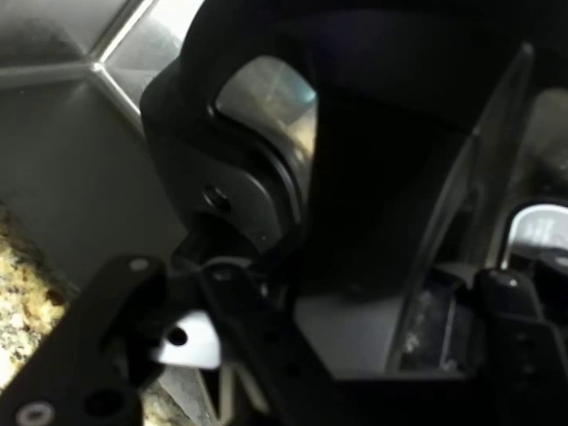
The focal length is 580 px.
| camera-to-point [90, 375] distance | 0.092 metres |
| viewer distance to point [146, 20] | 0.331 metres |
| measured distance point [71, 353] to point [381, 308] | 0.071 metres |
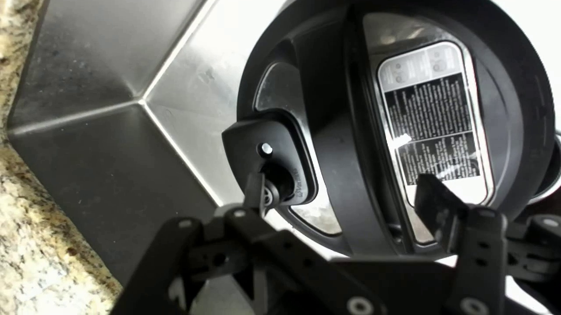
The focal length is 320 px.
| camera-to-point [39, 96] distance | 0.255 metres |
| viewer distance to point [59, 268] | 0.266 metres |
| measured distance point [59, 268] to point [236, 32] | 0.251 metres |
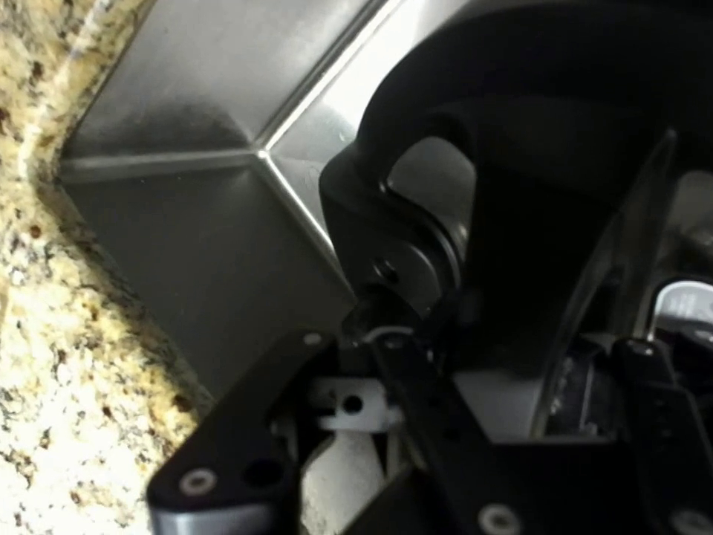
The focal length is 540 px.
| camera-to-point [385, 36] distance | 0.290 metres |
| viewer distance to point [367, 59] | 0.298 metres |
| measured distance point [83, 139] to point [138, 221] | 0.040 metres |
